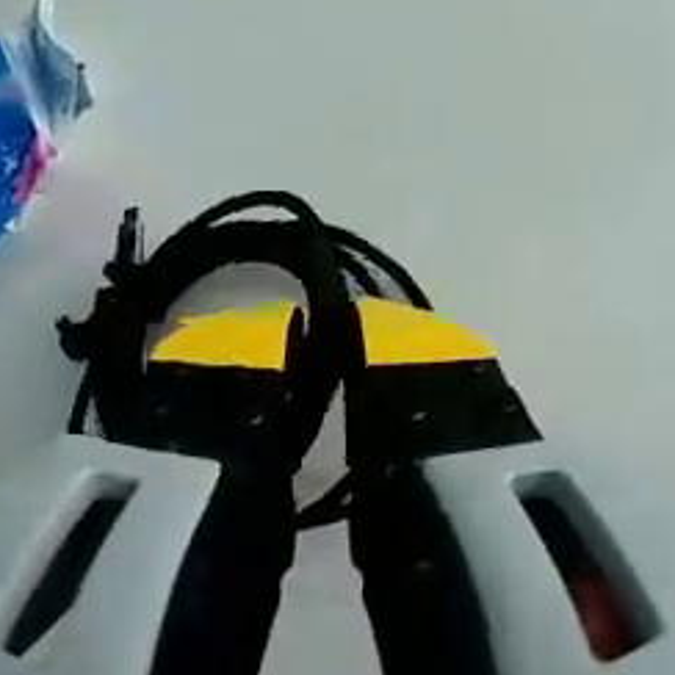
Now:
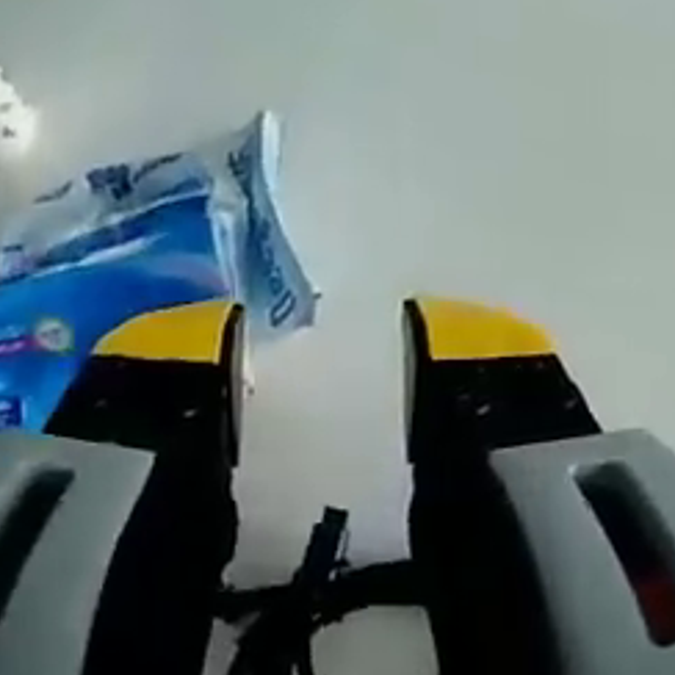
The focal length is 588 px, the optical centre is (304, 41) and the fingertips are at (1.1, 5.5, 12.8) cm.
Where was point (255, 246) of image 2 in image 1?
[46, 72]
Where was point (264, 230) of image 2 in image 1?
[47, 56]
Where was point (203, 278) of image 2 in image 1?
[7, 91]
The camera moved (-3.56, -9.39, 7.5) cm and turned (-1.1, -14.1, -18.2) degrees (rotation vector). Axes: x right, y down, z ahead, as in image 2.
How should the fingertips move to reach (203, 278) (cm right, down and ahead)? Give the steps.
In image 1: (7, 91)
Lens distortion: too large to triangulate
Estimated depth ≈ 18.3 cm
Right of the camera ≈ -3.4 cm
Down from the camera ≈ 7.9 cm
Offset = (right, down, depth) - fingertips = (-3.4, 7.9, 18.3) - (1.1, 5.5, 12.8) = (-4.5, 2.4, 5.5) cm
Would closing now pinch that exact spot? no
